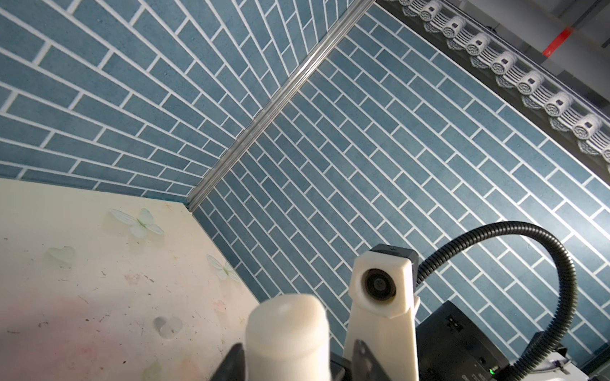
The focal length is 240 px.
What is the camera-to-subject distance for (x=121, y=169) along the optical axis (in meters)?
0.540

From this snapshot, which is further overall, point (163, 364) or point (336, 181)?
point (336, 181)

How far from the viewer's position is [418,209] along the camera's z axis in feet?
2.225

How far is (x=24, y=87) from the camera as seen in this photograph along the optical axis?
0.342 metres

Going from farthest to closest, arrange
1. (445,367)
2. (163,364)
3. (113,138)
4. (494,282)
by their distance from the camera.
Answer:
(494,282) → (113,138) → (163,364) → (445,367)

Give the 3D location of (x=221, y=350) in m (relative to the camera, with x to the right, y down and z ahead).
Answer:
(-0.162, 0.291, 0.442)

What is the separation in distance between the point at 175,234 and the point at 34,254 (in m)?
0.291

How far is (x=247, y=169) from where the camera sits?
79.4 cm

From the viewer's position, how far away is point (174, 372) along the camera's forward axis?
1.112 ft

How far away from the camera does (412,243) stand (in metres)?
0.669

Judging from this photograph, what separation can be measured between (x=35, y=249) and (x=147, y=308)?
171 millimetres

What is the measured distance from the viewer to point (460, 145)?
68.0 centimetres

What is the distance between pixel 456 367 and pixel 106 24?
577 millimetres

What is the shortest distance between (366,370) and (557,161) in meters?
0.838

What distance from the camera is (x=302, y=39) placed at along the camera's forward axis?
27.74 inches

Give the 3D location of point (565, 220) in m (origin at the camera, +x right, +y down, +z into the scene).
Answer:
(0.641, 0.070, 0.615)

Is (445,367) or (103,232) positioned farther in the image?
(103,232)

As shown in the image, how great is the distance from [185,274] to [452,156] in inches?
28.92

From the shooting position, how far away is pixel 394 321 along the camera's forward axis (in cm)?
15.0

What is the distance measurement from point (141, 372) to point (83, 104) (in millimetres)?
411

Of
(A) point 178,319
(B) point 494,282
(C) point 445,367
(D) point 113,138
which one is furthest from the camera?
(B) point 494,282

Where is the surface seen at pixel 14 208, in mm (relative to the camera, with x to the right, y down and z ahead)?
(-435, 23, 345)

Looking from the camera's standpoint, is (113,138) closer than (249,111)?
Yes
